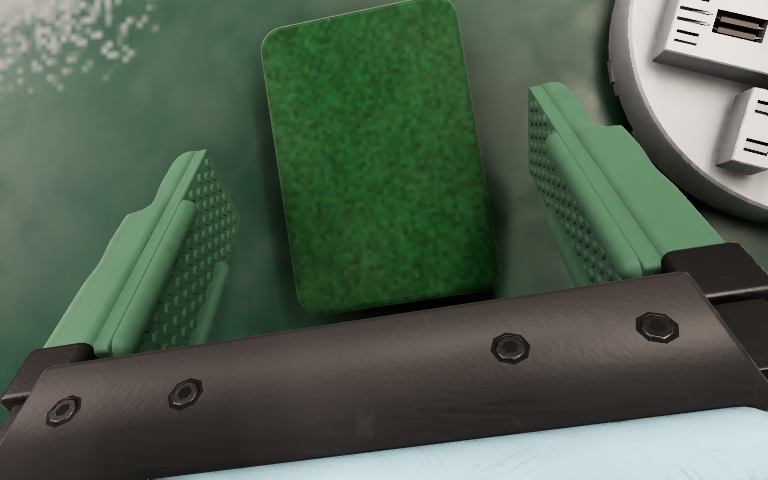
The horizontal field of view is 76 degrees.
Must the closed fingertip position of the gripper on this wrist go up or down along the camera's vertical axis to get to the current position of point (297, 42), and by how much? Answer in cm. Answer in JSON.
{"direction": "up", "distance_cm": 3.9}

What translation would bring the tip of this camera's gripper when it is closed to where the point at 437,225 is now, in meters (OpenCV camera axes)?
(0.020, 0.021, 0.000)

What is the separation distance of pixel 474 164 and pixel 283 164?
61 millimetres

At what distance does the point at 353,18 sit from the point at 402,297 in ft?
0.29

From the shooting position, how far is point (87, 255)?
0.20 meters

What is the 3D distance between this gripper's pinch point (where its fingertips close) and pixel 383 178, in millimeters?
7

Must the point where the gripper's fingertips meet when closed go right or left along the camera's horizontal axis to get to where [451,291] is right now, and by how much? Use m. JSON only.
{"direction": "right", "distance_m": 0.024}

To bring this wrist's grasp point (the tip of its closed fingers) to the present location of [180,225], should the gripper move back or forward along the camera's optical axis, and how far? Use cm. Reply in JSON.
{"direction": "back", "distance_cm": 3.2}

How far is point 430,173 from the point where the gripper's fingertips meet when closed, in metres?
0.02

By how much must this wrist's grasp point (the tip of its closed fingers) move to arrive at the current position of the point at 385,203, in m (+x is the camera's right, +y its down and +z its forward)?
(0.004, 0.014, 0.002)

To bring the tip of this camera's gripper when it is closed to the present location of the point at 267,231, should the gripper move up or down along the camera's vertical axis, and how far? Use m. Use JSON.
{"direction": "down", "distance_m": 0.022}

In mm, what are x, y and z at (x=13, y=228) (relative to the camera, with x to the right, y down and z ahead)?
(-153, -5, 202)

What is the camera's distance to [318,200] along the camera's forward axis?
0.16 metres

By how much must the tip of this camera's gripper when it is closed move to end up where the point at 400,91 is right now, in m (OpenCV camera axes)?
(0.009, -0.022, 0.003)

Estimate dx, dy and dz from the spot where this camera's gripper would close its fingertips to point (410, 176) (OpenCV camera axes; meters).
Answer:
(0.012, 0.005, 0.002)

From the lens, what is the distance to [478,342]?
0.207 ft

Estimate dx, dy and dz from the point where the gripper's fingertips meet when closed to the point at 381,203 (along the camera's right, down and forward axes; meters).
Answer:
(0.003, 0.014, 0.002)

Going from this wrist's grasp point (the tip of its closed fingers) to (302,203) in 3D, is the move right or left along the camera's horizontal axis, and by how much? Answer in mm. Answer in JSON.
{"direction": "left", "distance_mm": 22}

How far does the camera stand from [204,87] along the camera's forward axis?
0.639ft

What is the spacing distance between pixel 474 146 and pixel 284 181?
61mm
